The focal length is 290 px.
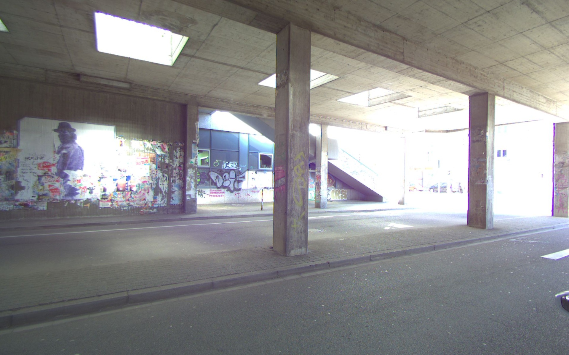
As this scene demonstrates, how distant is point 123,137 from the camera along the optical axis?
11.2 m

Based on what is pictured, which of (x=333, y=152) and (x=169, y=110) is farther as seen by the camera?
(x=333, y=152)

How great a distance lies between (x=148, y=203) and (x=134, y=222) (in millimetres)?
1865

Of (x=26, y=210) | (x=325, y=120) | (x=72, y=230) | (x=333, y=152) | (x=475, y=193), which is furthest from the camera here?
(x=333, y=152)

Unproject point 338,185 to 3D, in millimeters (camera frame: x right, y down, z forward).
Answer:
(3782, 415, 21408)

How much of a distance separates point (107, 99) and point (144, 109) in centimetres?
128

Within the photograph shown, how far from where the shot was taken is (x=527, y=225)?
948 centimetres

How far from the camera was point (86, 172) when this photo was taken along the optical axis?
34.7ft

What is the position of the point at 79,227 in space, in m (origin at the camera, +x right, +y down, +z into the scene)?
(-6.08, 1.36, 8.55)

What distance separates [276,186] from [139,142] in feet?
27.6

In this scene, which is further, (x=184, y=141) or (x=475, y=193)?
(x=184, y=141)

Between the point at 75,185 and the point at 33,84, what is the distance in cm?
348

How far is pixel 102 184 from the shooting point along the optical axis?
1084 centimetres

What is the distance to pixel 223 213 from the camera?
1201 cm

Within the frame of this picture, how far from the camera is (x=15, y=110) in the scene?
9.56 m

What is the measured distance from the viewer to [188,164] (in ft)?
40.1

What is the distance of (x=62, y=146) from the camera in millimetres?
10197

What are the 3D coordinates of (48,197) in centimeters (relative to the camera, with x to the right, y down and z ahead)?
(-819, 60, 1004)

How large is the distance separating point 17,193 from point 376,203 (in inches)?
660

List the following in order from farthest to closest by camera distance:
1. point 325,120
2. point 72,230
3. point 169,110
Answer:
point 325,120 > point 169,110 > point 72,230

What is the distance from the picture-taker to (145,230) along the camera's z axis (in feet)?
27.2

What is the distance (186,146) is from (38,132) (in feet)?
15.7

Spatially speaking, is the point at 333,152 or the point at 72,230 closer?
the point at 72,230
